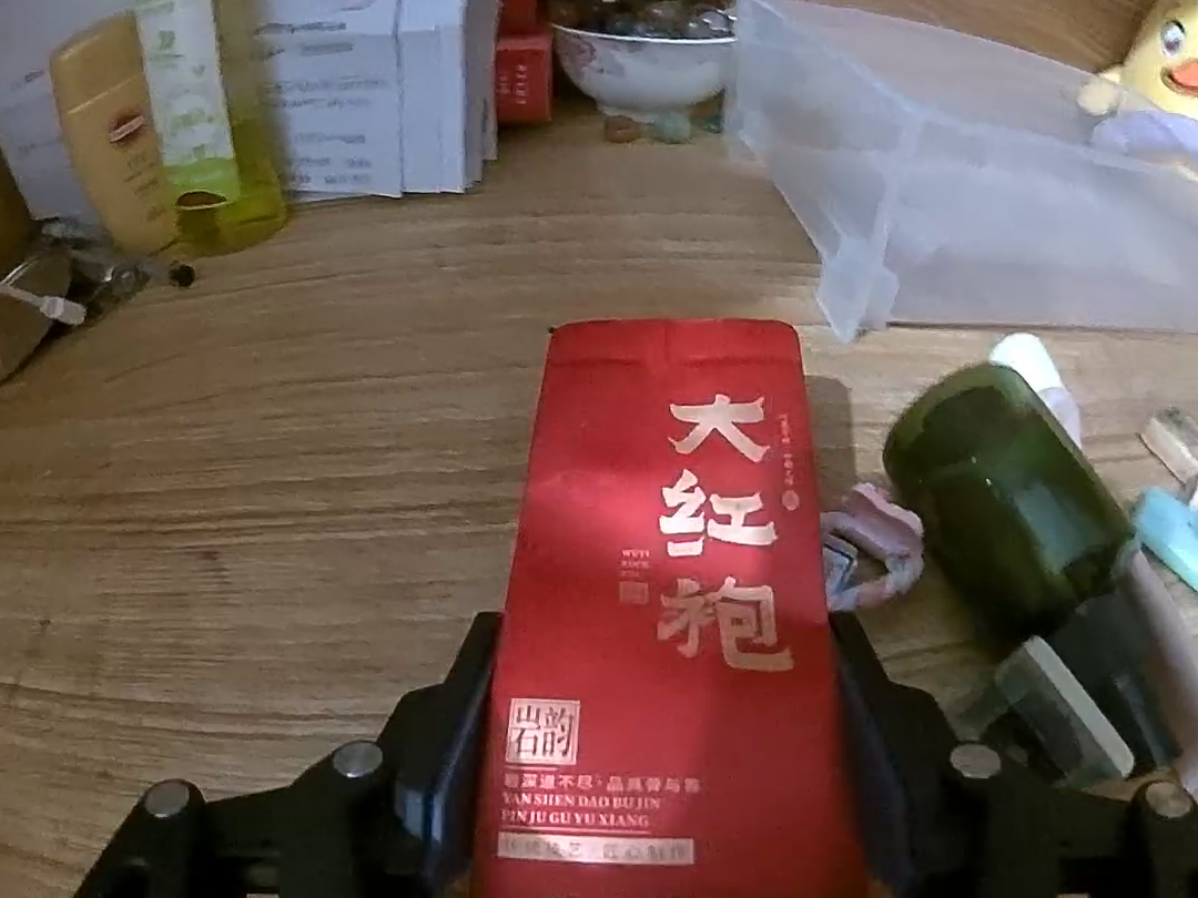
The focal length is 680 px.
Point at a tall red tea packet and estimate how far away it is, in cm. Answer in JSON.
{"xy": [666, 854], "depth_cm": 7.9}
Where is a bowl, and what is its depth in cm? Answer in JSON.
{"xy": [641, 78], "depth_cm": 27.9}
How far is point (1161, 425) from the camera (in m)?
0.183
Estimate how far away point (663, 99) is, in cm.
29.2
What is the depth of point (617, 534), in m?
0.115
